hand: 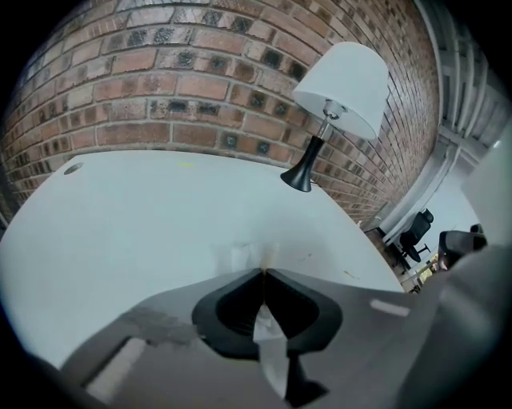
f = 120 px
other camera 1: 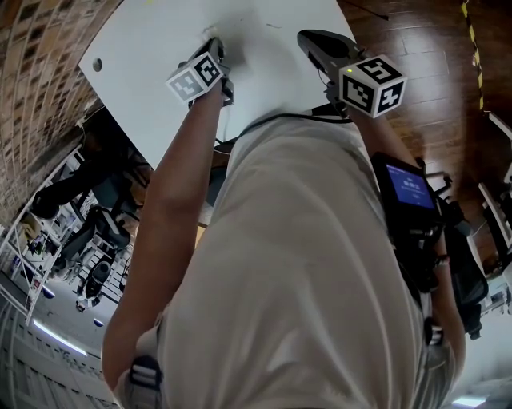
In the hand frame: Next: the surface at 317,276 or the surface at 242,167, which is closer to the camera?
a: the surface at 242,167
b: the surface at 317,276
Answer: b: the surface at 317,276
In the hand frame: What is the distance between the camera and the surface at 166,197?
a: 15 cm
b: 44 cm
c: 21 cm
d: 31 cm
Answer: a: 15 cm
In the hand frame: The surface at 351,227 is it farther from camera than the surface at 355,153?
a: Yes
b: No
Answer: b: No
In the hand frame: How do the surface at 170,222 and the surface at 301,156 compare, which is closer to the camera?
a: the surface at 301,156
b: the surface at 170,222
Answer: b: the surface at 170,222
